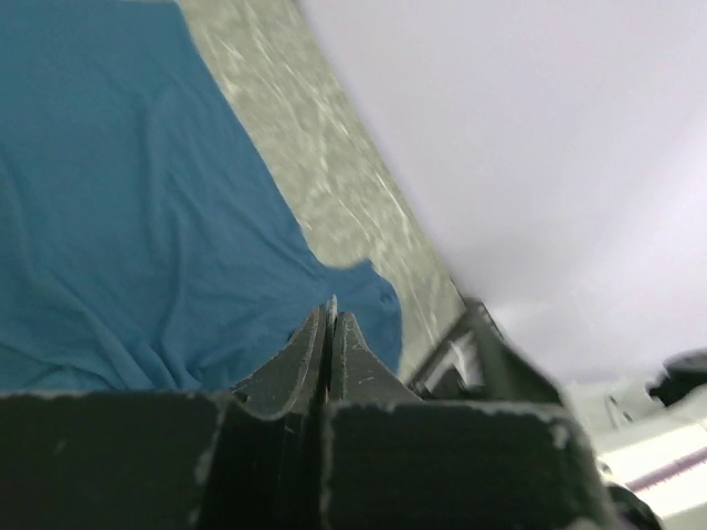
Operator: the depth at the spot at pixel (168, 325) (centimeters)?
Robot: 43.5
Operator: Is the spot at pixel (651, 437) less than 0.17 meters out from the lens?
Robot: no
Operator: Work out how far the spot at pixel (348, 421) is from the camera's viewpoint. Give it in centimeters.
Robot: 3.3
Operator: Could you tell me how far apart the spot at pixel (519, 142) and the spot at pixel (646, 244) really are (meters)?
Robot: 0.255
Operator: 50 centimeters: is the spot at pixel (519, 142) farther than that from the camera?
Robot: yes
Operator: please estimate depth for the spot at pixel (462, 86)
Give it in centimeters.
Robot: 72.8
